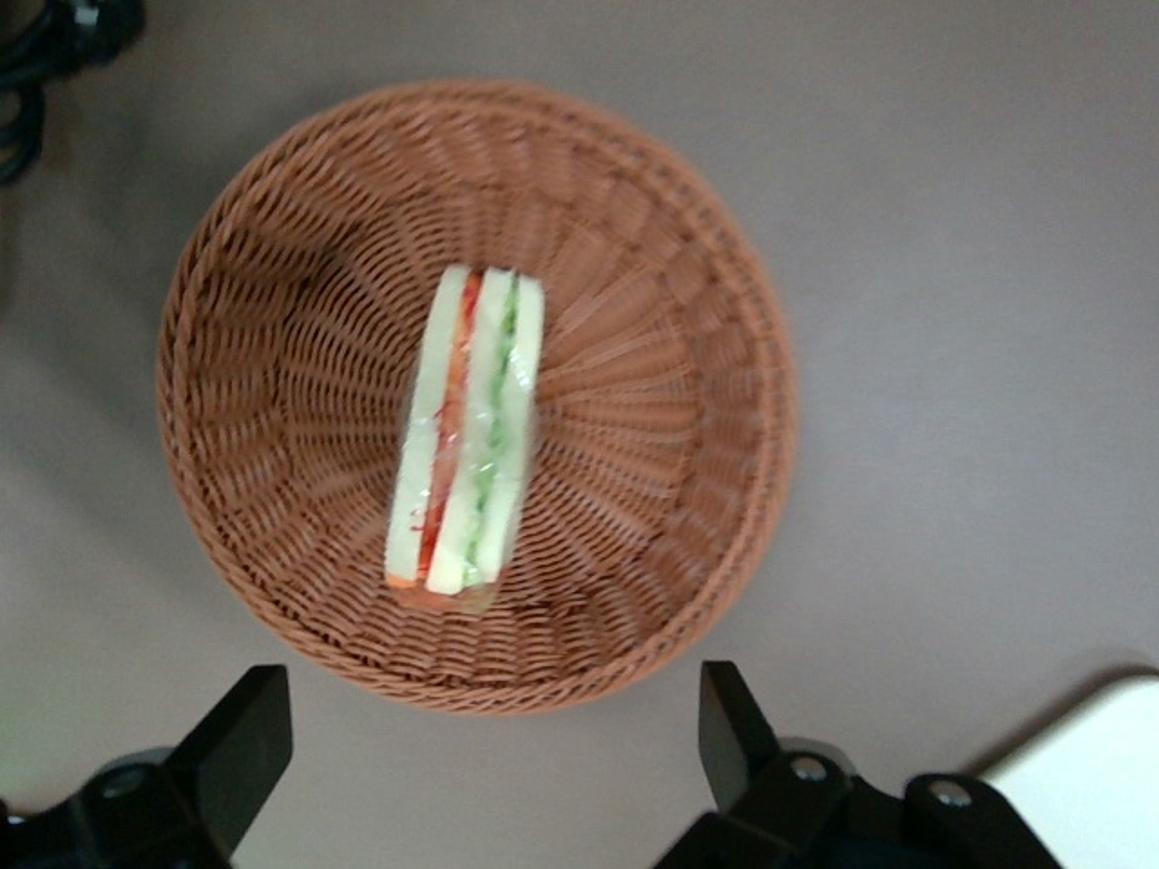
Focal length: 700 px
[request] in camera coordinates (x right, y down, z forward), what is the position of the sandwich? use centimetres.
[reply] [-4.7, -0.6, 28.5]
